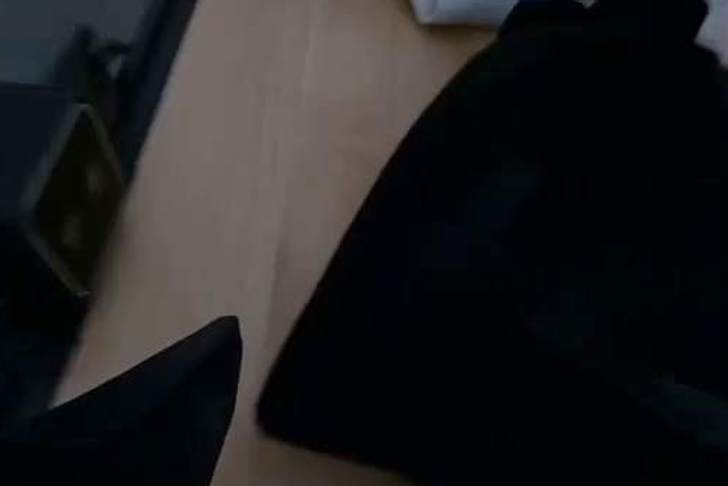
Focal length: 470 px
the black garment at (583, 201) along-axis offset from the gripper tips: 10.4 cm.
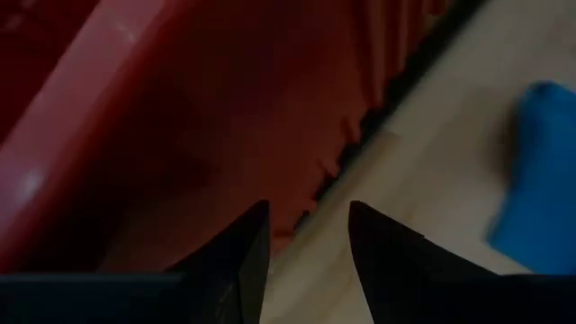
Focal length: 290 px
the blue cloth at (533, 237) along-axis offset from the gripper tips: 8.4 cm.
